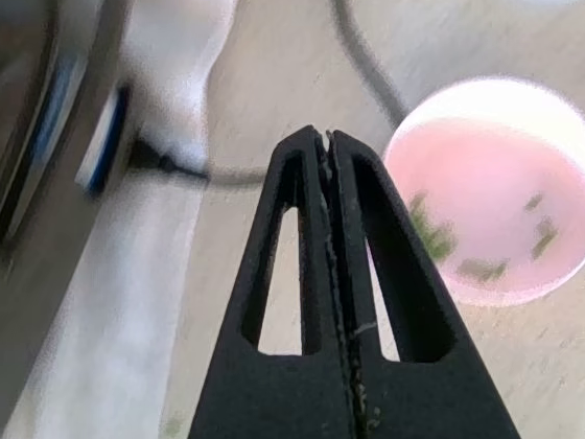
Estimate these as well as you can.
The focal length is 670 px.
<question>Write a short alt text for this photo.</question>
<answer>A black gripper points over a pale surface beside a pink bowl with green bits in it.</answer>
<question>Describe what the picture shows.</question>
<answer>A black two-fingered gripper reaches over a beige surface, with a round pinkish container holding green pieces on the right, a dark cable behind, and a blurry dark object on the left.</answer>
<question>So how far is the surface at (19,241) from the bowl seen at (508,182)? [centimetres]</question>
<answer>Around 26.8 centimetres.</answer>
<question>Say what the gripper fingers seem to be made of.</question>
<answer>They seem to be made of black plastic.</answer>
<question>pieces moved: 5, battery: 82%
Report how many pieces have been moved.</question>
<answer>5 pieces</answer>
